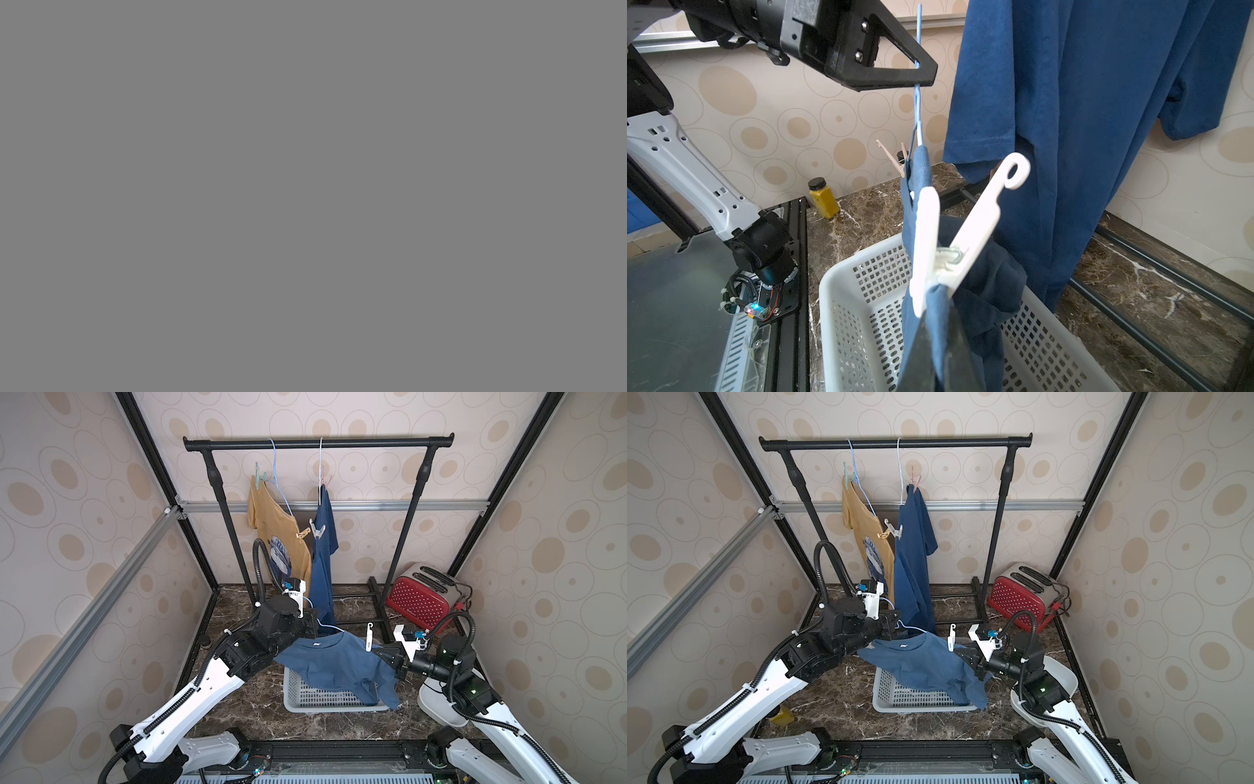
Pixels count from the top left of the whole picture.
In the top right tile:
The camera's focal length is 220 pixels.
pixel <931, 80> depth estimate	7.7 inches
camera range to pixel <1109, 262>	17.9 inches
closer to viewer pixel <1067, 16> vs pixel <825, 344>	pixel <1067, 16>
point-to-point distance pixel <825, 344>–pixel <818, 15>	12.4 inches
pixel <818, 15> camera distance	5.7 inches
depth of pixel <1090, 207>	14.6 inches
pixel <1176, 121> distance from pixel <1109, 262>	10.4 inches
